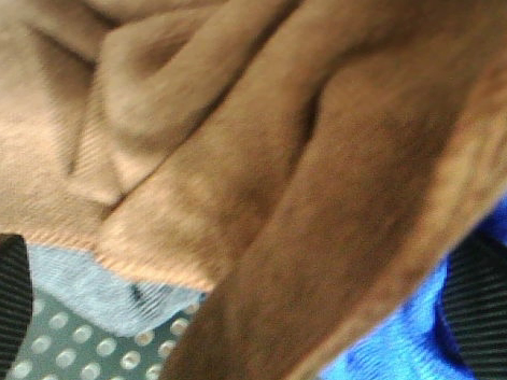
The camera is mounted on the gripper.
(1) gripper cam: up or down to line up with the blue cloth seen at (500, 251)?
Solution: up
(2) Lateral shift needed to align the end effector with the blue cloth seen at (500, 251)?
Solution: 5.2 cm to the right
